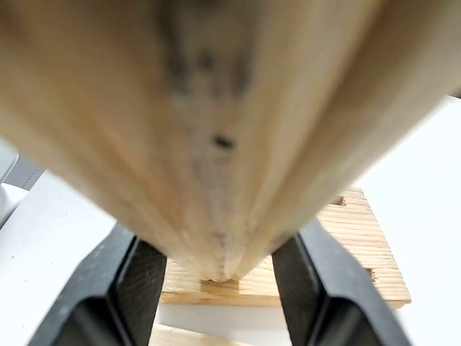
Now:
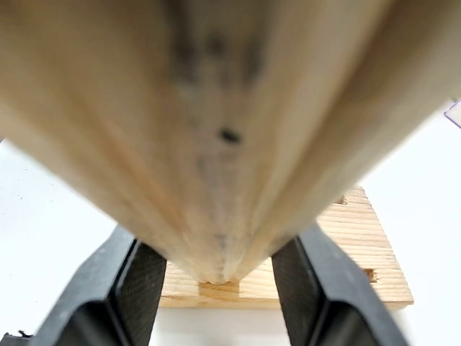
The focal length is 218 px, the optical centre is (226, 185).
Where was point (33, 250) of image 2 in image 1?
[100, 237]
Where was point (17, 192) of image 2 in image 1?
hidden
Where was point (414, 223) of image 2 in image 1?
[456, 251]
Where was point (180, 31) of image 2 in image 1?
on the gripper
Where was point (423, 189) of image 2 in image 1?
out of view
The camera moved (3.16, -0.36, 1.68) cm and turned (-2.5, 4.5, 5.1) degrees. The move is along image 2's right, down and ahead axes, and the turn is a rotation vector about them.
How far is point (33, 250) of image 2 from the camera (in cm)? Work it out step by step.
In image 1: (100, 237)
Lens distortion: small
With the camera's turn undone = (100, 237) rotated by (2.5, -4.5, -5.1) degrees = (83, 242)
Parallax in x = 83 - 33 = 50 px
Pixels from centre = 83 - 226 = -143 px
Depth = (focal length * move right - pixels from centre * move ahead) / parallax = (218 * 3.16 - (-143) * 1.68) / 50 = (688.88 - (-240.24)) / 50 = 929.12 / 50 = 18.6 cm
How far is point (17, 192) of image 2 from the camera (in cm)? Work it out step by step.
In image 1: hidden, so can't triangulate
Depth by eye ≈ 20.9 cm
